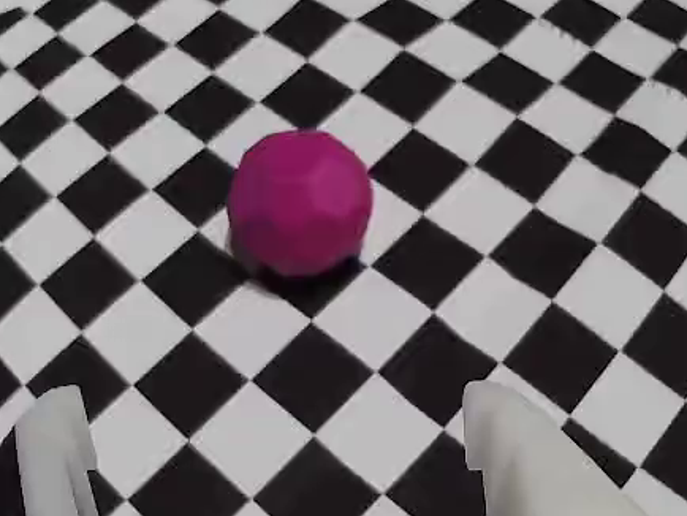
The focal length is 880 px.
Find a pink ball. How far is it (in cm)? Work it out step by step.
Location: (299, 203)
Opposite edges: (299, 132), (299, 276)
Apparent span = 276 - 132 = 144 px
Physical span ≈ 3.2 cm
Depth = focal length * physical span / apparent span = 880 * 3.2 / 144 = 19.6 cm
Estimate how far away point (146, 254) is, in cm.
21.4
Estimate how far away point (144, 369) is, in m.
0.20
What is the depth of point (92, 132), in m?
0.24
